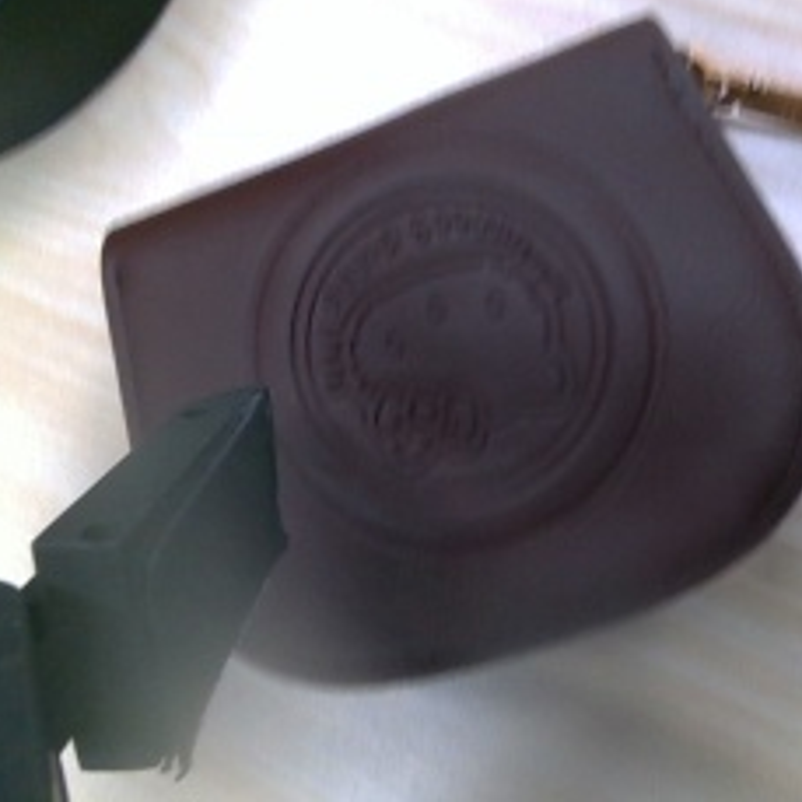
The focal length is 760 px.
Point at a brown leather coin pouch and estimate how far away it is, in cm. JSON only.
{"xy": [502, 288], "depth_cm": 11.4}
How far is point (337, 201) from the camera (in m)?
0.117
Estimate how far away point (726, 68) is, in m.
0.134
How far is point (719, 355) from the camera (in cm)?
11.0
